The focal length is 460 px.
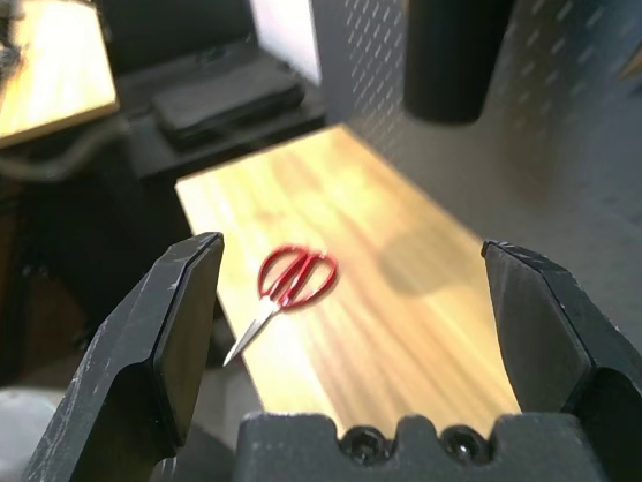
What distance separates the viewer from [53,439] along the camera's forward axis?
64mm

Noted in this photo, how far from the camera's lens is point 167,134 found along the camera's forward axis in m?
1.03

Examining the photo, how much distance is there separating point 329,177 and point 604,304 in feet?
1.27

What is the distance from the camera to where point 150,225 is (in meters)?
0.83

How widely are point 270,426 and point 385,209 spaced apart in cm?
53.2

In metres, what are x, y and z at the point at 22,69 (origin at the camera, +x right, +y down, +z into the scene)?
(-0.574, -0.329, 0.849)

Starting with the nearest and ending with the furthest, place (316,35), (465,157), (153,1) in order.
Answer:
(465,157)
(316,35)
(153,1)

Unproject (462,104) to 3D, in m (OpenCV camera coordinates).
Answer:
(0.097, -0.095, 0.313)

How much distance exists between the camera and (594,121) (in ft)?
1.06

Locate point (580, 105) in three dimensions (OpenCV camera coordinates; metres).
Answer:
(0.189, -0.099, 0.329)

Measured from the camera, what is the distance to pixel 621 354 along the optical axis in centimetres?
7.9

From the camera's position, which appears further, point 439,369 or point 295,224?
point 295,224

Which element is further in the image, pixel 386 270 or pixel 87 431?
pixel 386 270

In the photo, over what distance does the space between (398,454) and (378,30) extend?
0.56m

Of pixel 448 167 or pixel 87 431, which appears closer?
pixel 87 431

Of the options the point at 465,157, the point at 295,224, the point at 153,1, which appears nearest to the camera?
the point at 465,157

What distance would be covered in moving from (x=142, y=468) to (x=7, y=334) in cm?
155.9

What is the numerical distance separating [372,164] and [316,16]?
250mm

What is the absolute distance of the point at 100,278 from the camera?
38.77 inches

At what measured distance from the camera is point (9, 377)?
1214mm

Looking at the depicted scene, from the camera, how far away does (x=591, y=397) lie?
0.267 ft

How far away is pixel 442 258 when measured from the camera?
50.7 centimetres

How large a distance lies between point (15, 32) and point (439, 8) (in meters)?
1.19
